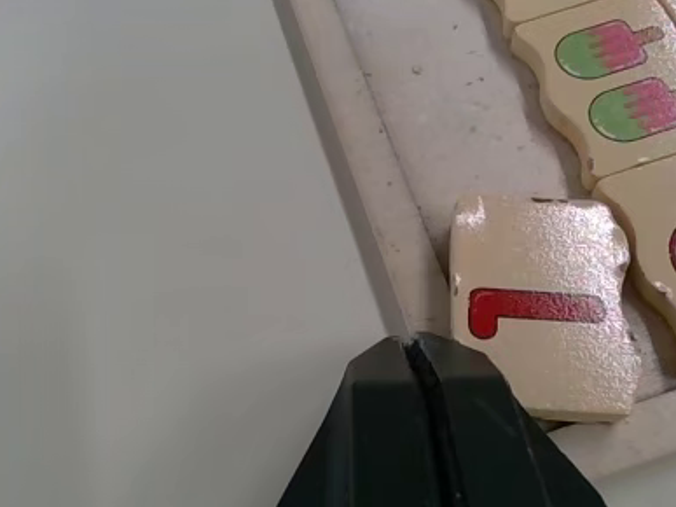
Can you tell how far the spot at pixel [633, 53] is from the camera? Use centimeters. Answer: The camera is 12.4 cm from the spot at pixel [633, 53].
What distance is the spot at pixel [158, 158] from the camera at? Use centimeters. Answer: It's 13.1 cm away.
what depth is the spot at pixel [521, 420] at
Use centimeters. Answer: That's 7.4 cm.
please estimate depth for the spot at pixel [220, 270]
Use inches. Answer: About 4.7 in.
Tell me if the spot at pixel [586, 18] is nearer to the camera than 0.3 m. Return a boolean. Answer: True
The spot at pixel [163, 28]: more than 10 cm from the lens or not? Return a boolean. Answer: True
